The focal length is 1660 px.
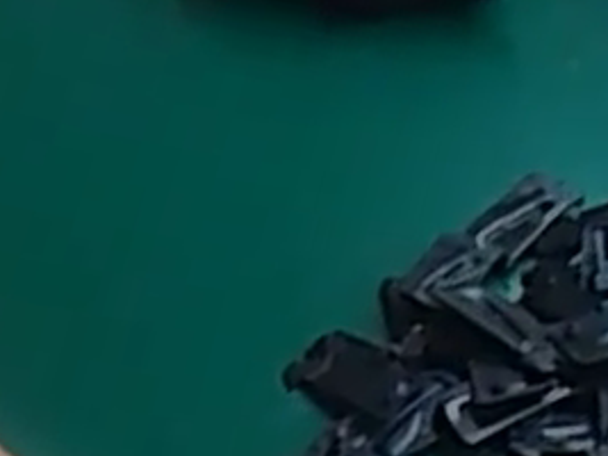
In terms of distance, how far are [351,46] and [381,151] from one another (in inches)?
1.53

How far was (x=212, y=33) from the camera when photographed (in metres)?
0.527

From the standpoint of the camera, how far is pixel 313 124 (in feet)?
1.720

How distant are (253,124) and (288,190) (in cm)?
2.5

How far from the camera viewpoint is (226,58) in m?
0.530

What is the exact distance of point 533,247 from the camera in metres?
0.396

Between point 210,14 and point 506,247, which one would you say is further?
point 210,14

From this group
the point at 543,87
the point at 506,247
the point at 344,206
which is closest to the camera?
the point at 506,247

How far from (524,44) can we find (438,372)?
0.160 metres

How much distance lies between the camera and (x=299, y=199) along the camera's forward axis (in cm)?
54.8

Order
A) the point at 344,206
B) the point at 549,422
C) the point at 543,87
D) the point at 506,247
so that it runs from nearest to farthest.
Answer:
the point at 549,422, the point at 506,247, the point at 543,87, the point at 344,206

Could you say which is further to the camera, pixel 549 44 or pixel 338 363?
pixel 549 44

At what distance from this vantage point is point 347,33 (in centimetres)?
49.7

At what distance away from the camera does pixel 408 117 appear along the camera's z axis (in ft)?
1.662

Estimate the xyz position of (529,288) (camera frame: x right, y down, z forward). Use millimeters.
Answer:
(52, 14, 383)

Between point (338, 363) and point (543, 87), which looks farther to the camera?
point (543, 87)

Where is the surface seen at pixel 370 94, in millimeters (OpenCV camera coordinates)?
(20, -41, 506)

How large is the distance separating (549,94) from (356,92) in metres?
0.061

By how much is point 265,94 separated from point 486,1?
81 millimetres

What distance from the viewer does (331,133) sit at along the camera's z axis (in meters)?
0.524

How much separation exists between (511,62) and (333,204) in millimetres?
84

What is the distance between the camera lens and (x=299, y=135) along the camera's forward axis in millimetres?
531

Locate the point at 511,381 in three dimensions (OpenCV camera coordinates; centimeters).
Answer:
(4.4, 3.2, 35.0)
